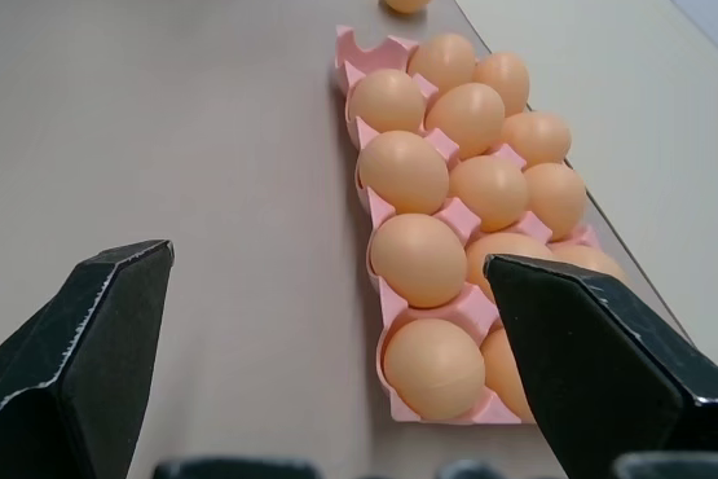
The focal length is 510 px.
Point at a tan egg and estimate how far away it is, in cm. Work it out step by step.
Location: (468, 114)
Edge pixels: (443, 94), (496, 140)
Size in the image = √((496 − 443)² + (140 − 94)²) = 70 px
Actual size ≈ 3.9 cm
Distance from the camera = focal length × actual size ÷ size in the image = 510 × 3.9 ÷ 70 = 28.4 cm
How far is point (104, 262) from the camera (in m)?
0.076
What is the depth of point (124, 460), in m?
0.074
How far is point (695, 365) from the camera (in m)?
0.061
